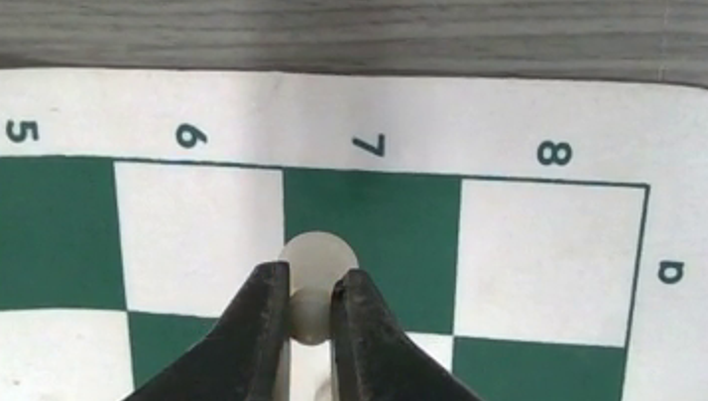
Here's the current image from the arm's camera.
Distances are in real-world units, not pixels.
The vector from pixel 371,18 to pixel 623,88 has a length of 2 inches.
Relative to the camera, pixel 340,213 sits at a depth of 7 inches.
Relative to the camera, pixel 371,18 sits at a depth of 7 inches.
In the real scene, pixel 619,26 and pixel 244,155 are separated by 3 inches, point to point.
